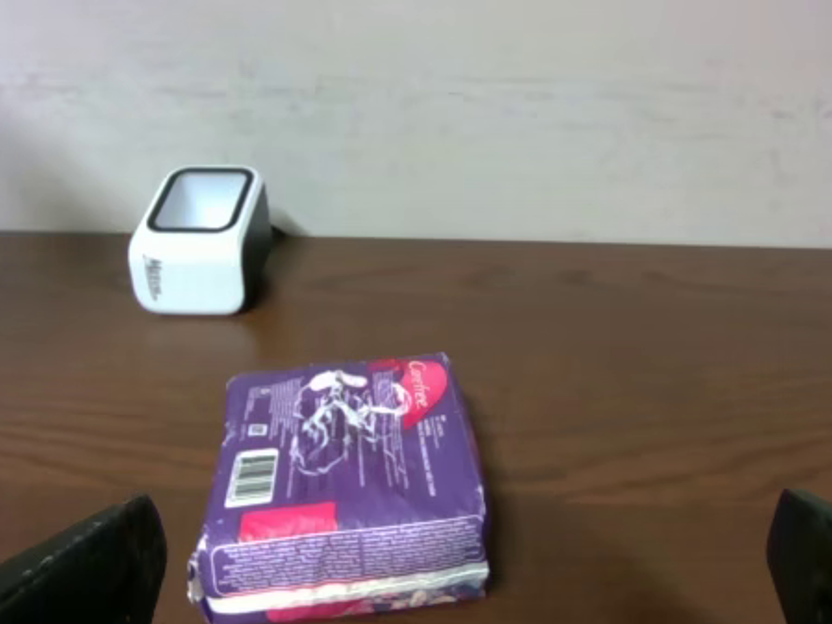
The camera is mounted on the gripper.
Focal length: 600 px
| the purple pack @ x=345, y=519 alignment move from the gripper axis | 4 centimeters left, 9 centimeters down. |
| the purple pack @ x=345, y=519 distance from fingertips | 14 centimeters. |
